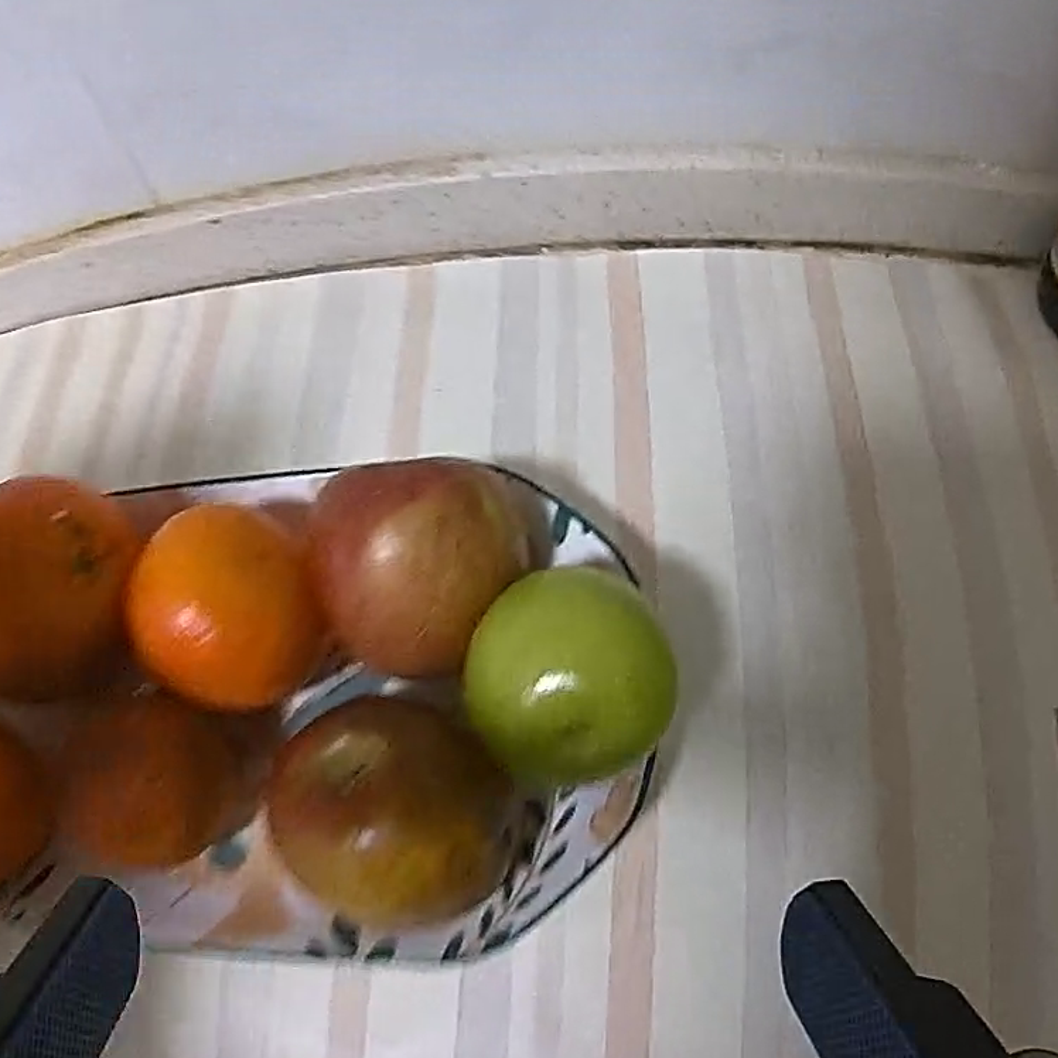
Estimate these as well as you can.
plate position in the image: column 577, row 863
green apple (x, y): column 570, row 672
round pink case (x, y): not in the image
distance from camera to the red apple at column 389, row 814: 205mm
